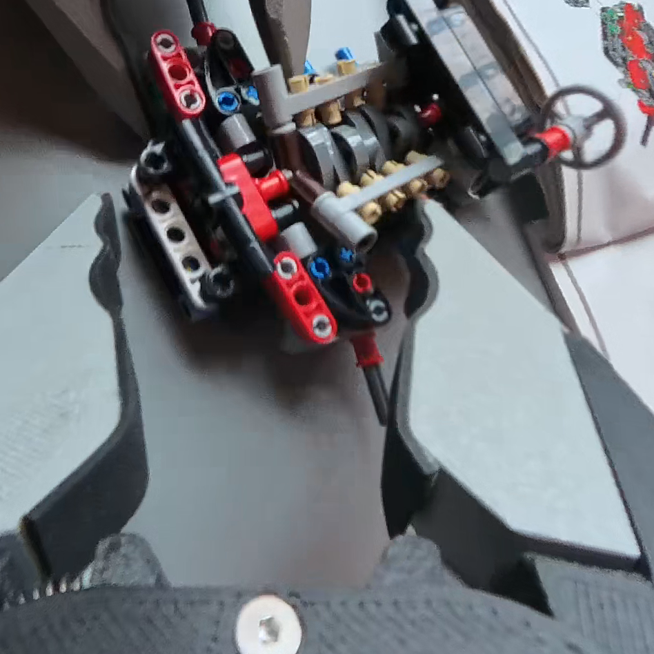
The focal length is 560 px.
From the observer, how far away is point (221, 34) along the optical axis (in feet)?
0.427

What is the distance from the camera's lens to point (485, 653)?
55 mm

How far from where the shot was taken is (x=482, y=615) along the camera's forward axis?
0.057 meters

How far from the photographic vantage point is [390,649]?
54 millimetres

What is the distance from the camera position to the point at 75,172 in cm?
14.0

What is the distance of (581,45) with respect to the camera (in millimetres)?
189

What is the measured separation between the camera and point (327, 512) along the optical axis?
156 millimetres

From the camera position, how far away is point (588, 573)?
0.218 feet
